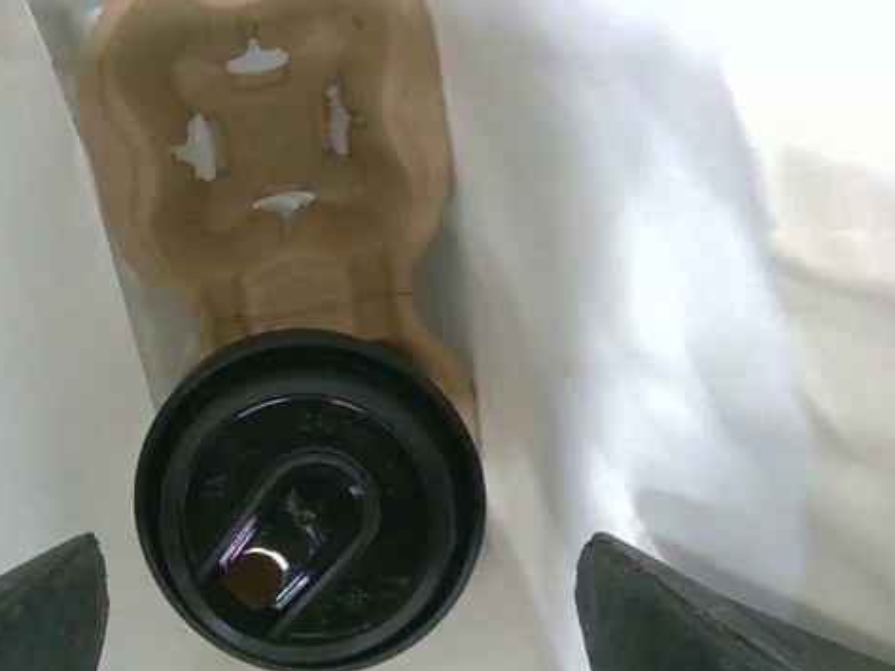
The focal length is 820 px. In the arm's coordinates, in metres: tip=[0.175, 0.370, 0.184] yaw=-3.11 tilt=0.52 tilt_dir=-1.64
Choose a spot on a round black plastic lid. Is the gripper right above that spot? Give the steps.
Round black plastic lid: pixel (311, 496)
Spot straight below the gripper: (330, 452)
Error right in the image ≈ -0.005 m
Error up in the image ≈ -0.011 m
Image right, in the arm's axes = (cos(yaw), sin(yaw)) = (cos(-3.11), sin(-3.11)) = (-1.000, -0.032)
Image up, in the arm's axes = (-sin(yaw), cos(yaw)) = (0.032, -1.000)
Move = error right × image right + error up × image up = -0.005 × (-1.000, -0.032) + (-0.011) × (0.032, -1.000) = (0.005, 0.011) m
New position = tip + move = (0.175, 0.370) + (0.005, 0.011) = (0.180, 0.381) m
Length of the move = √(0.005² + 0.011²) = 0.012 m
Lined up (within 0.02 m)? 0.012 < 0.02, so yes
